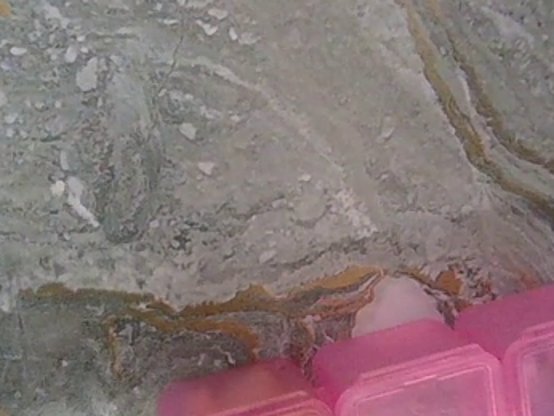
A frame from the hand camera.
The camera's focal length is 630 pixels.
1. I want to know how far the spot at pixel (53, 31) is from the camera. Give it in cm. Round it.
I'd say 10 cm.
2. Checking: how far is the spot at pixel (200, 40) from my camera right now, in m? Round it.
0.11 m or so.
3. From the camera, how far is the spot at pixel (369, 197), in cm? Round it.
12 cm, roughly.
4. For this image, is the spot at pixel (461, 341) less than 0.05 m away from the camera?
No.
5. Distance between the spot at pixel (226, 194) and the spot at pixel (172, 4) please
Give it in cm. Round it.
I'd say 3 cm.
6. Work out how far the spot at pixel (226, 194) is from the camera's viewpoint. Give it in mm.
It's roughly 110 mm from the lens.
